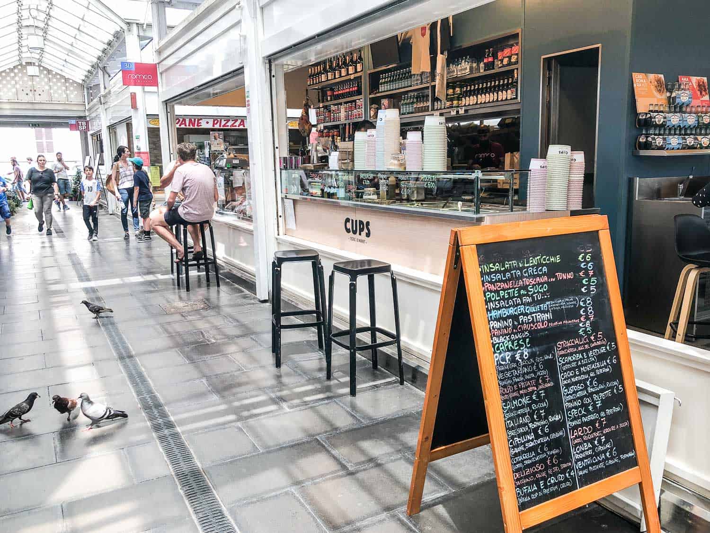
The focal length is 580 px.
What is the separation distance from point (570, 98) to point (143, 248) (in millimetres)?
7113

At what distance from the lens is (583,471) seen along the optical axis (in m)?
2.07

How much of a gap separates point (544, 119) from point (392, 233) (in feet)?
6.90

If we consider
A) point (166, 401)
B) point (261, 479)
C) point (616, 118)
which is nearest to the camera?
point (261, 479)

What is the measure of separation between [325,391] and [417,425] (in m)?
0.72

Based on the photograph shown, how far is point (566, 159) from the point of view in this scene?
3.53 m

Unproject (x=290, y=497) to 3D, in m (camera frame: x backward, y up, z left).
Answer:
(-2.53, -1.00, 0.28)

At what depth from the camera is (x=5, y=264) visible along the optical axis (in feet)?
28.2

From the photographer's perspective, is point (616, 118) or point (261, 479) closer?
point (261, 479)

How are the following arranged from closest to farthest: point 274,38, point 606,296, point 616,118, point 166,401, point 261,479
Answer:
point 606,296, point 261,479, point 166,401, point 616,118, point 274,38

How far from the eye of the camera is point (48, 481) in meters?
2.71

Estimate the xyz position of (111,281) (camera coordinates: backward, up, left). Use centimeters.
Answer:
(-712, -19, 298)

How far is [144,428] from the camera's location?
10.6 feet

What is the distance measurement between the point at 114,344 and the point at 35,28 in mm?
17379

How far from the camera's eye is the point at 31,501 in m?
2.55

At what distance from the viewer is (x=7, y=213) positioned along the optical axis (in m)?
11.5

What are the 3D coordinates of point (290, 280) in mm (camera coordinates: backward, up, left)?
(-6094, -149, 671)

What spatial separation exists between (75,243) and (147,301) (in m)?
5.39

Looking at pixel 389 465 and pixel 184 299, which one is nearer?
pixel 389 465

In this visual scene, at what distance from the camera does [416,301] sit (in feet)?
13.3

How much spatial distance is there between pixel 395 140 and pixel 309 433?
2.27 metres

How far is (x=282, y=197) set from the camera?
5.92 meters

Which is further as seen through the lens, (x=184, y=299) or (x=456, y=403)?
(x=184, y=299)
